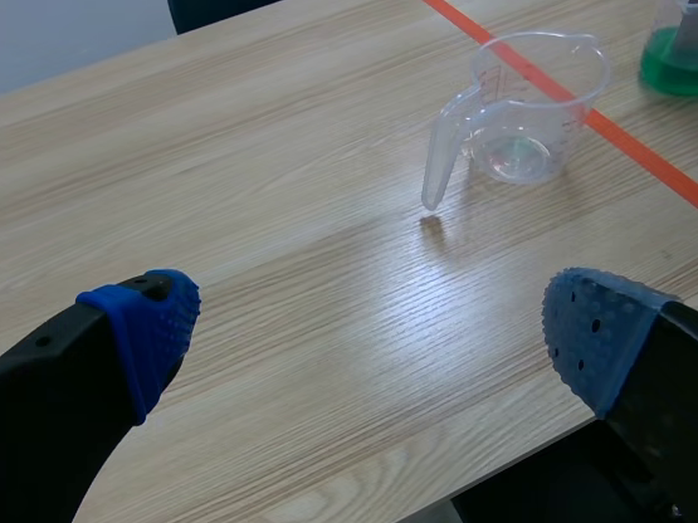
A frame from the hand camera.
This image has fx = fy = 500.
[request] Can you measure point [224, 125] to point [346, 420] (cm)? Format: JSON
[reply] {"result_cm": 32}
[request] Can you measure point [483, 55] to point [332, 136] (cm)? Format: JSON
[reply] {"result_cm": 15}
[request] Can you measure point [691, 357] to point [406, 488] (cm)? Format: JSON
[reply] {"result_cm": 22}
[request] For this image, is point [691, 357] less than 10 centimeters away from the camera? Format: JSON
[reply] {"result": true}
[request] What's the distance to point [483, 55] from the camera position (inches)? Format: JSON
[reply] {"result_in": 15}
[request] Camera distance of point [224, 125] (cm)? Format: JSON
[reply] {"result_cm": 48}
